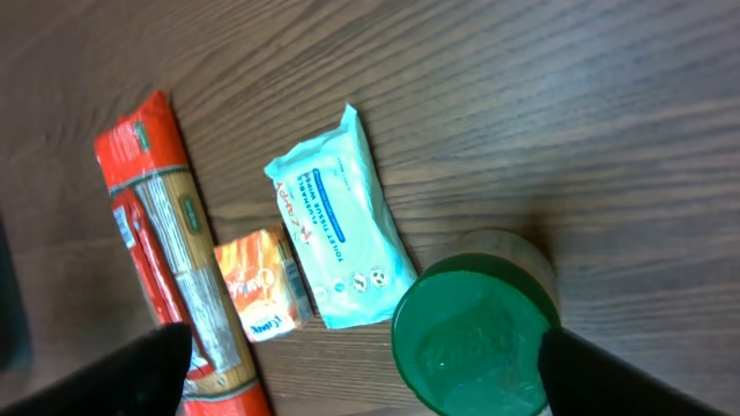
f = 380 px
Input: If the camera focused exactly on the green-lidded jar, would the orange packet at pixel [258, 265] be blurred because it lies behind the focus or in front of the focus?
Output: Behind the focus
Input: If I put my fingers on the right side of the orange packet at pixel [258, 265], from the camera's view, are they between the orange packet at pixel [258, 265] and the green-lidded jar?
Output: Yes
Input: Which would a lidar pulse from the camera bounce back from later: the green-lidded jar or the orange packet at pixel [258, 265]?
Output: The orange packet
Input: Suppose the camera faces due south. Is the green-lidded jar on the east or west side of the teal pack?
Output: West
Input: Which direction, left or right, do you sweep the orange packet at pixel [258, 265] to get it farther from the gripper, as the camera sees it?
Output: Left
